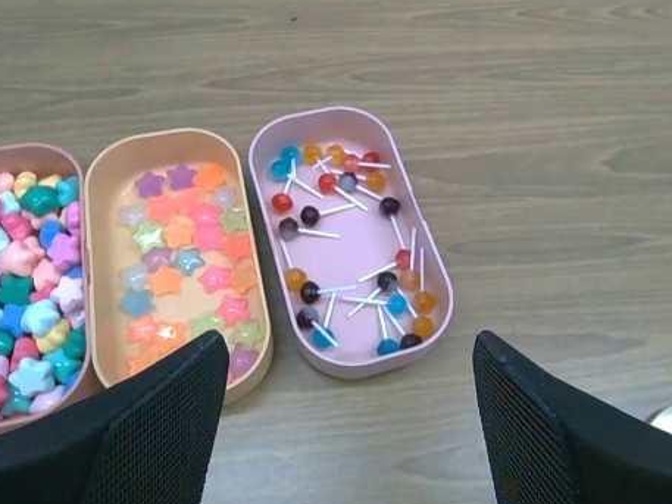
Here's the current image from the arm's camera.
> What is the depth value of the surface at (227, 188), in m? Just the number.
0.427
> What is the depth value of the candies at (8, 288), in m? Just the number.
0.372
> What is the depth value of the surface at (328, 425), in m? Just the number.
0.359
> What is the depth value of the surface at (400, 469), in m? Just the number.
0.347
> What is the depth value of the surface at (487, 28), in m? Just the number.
0.522
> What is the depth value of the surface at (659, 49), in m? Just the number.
0.516
